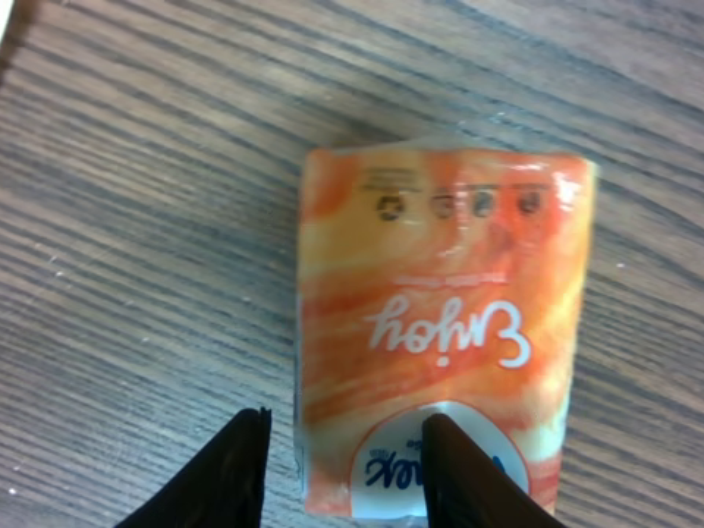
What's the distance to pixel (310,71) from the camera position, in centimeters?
11 cm
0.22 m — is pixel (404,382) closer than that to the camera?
yes
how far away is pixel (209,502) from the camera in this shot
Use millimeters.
61 mm
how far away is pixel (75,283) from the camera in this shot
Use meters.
0.12 m
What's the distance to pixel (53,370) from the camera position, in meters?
0.12 m
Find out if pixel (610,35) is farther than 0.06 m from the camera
yes
